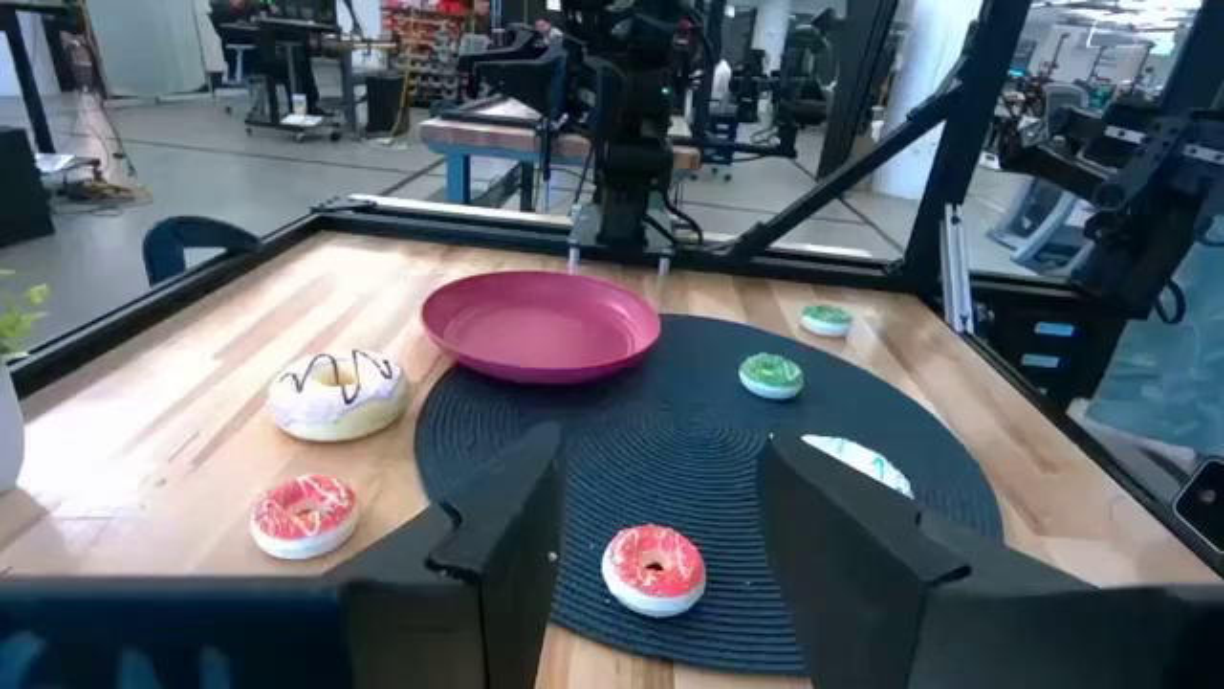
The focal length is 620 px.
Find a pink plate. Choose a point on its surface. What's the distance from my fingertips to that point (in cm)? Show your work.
Where the fingertips would meet: pixel (674, 460), depth ≈ 11.0 cm
Pink plate: pixel (555, 328), depth ≈ 56.1 cm
Ahead = object depth − fingertip depth = 56.1 − 11.0 = 45.1 cm
Right of the fingertips ≈ -6.5 cm
Down from the fingertips ≈ -4.0 cm
Total distance = √(ahead² + right² + down²) = √(45.1² + (-6.5)² + (-4.0)²) = 45.7 cm
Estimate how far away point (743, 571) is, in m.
0.327
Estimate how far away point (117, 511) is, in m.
0.325
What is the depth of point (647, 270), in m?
0.764
